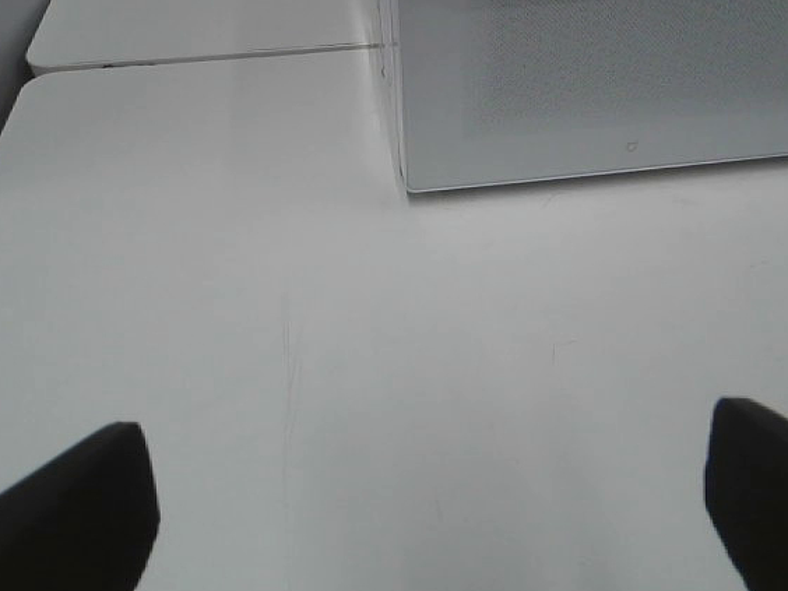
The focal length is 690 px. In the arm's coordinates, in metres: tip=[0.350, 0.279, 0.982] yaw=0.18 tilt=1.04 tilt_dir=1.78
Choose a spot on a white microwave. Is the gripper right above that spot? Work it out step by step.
White microwave: at (519, 83)
Spot straight below the gripper: below the image
Gap right in the image ≈ 0.053 m
Gap up in the image ≈ 0.351 m
Image right, in the arm's axes = (cos(yaw), sin(yaw)) = (cos(0.18), sin(0.18)) = (0.984, 0.179)
Image up, in the arm's axes = (-sin(yaw), cos(yaw)) = (-0.179, 0.984)
Move = gap right × image right + gap up × image up = 0.053 × (0.984, 0.179) + 0.351 × (-0.179, 0.984) = (-0.011, 0.355) m
New position = tip + move = (0.350, 0.279) + (-0.011, 0.355) = (0.339, 0.634) m
Length of the move = √((-0.011)² + 0.355²) = 0.355 m
Lined up (within 0.02 m)? 0.355 ≥ 0.02, so no
